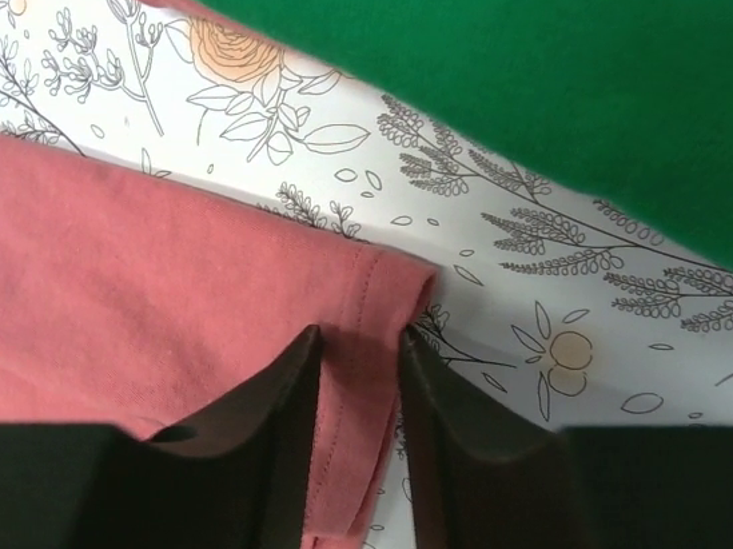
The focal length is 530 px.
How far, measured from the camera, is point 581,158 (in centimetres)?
6.1

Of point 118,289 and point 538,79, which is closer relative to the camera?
point 538,79

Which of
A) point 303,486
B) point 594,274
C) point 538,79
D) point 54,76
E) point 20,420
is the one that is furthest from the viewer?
point 20,420

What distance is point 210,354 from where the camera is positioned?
170 mm

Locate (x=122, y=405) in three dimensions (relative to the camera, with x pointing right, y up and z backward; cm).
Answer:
(-8.4, -4.5, -18.0)

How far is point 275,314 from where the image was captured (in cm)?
16.0

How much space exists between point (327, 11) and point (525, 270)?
92 mm

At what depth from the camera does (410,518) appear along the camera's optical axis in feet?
0.531

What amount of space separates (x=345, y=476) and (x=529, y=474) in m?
0.129

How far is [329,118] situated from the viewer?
15.2cm

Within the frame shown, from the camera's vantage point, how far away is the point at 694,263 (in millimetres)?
124

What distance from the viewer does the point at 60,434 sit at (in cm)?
3.4

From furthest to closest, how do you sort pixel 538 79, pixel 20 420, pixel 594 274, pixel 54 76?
pixel 20 420 → pixel 54 76 → pixel 594 274 → pixel 538 79

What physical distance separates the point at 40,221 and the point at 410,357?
15.1 cm

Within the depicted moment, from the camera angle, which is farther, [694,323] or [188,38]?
[188,38]

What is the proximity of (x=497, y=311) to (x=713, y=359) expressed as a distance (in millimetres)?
52

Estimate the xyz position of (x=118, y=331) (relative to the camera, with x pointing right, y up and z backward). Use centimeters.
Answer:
(-8.5, -2.0, -17.9)

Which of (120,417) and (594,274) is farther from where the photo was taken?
(120,417)

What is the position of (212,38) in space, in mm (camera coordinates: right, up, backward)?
(-48, 74, -162)

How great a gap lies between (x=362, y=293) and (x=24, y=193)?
0.442 ft

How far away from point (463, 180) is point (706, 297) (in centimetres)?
6.5

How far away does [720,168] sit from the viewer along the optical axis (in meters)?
0.051

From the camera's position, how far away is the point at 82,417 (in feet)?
0.641
